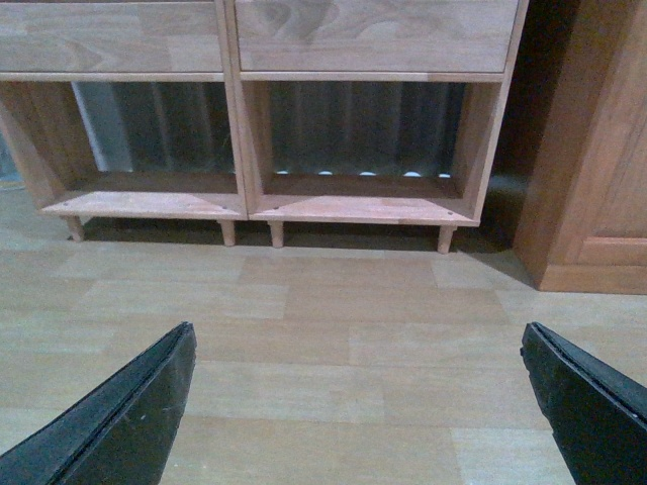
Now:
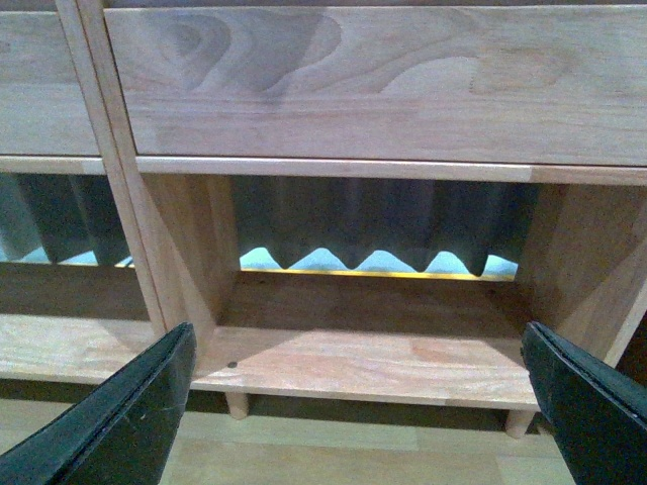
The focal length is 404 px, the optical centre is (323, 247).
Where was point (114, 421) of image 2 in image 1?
on the gripper
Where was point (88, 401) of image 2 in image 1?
on the gripper
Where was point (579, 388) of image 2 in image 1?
on the gripper
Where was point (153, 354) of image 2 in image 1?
on the gripper
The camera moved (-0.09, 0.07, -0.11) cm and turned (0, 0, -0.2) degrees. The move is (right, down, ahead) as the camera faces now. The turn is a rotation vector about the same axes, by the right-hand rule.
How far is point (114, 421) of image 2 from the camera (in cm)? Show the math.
Same point in image 1: it moves with the camera, so can't triangulate
Estimated depth ≈ 6.8 cm
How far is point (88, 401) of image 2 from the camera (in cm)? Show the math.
Same point in image 1: it moves with the camera, so can't triangulate
Estimated depth ≈ 7.2 cm
